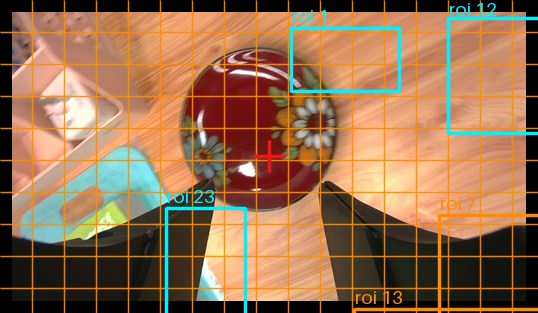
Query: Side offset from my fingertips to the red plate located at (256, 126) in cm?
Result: Left 0.9 cm
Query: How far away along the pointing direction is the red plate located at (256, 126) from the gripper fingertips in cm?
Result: About 10.6 cm
